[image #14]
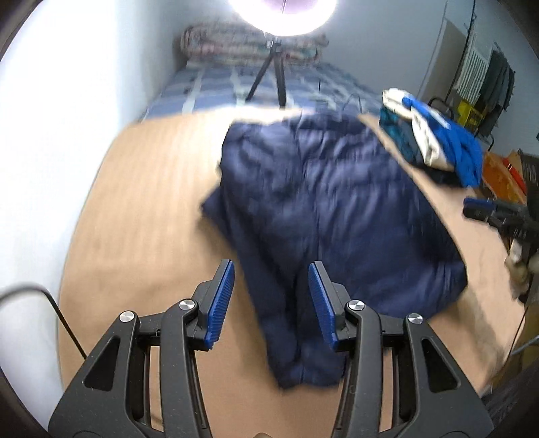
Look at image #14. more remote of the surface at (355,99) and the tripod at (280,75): the surface at (355,99)
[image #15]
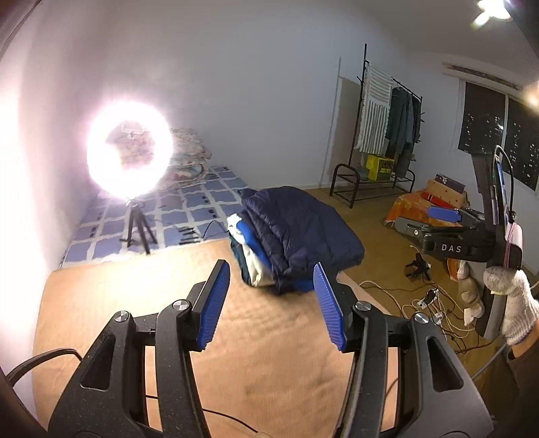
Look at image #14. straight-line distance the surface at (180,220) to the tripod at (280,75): 44.3 centimetres
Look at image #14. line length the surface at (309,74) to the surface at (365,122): 53.6 centimetres
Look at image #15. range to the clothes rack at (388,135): 197.0 centimetres
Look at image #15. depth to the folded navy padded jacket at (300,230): 53.6 centimetres
